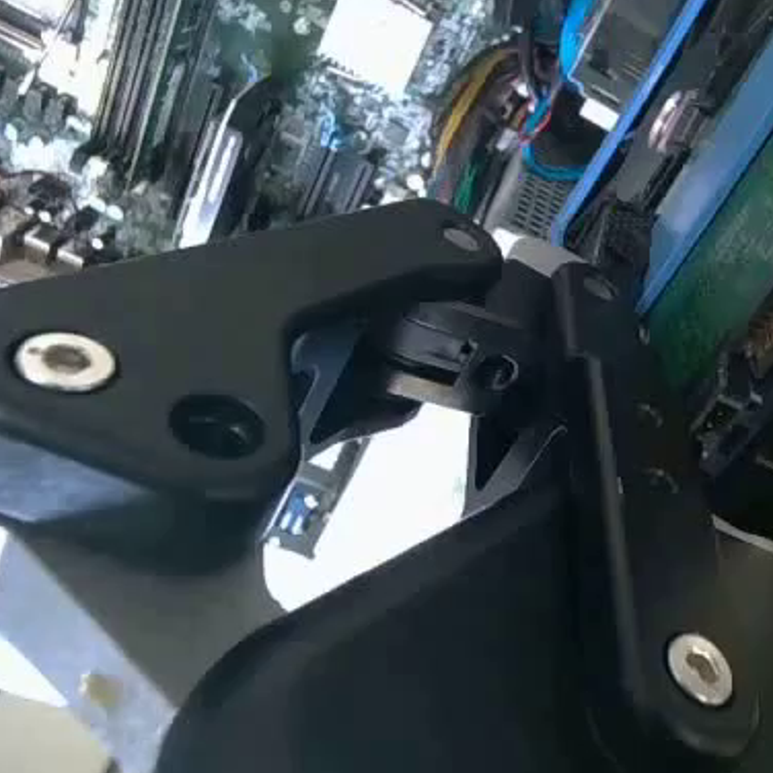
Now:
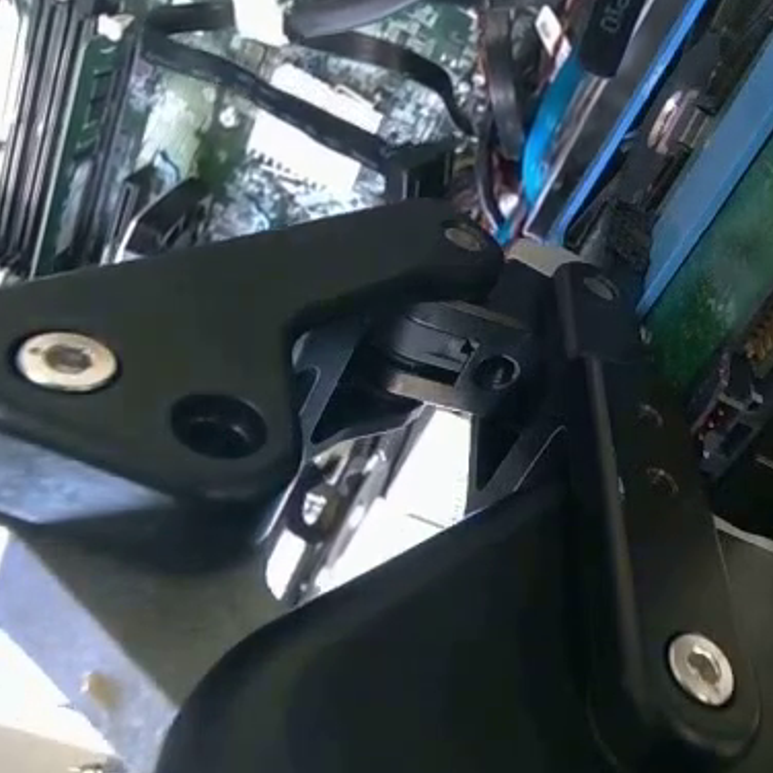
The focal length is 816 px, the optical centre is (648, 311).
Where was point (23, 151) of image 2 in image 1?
[125, 56]
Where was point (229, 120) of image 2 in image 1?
[301, 28]
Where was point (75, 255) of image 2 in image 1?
[163, 152]
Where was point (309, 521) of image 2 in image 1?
hidden
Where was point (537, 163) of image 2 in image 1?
[573, 36]
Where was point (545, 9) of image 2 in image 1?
out of view
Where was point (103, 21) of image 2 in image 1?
out of view
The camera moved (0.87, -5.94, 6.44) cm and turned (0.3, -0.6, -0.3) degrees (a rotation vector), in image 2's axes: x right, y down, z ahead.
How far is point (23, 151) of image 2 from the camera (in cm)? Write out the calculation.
Same point in image 1: (125, 56)
Lens distortion: too large to triangulate
Estimated depth: about 33.7 cm
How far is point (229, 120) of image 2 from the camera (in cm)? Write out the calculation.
Same point in image 1: (301, 28)
Lens distortion: small
Corrected for the turn = (301, 28) rotated by (-0.3, 0.6, 0.3) degrees = (313, 32)
Shift in y = 32 - 120 = -88 px
Pixels from centre = 32 - 311 = -279 px
Depth = (focal length * move down - pixels from centre * move ahead) / shift = (816 * (-5.94) - (-279) * 6.44) / (-88) = (-4847.04 - (-1796.76)) / (-88) = -3050.28 / (-88) = 34.7 cm
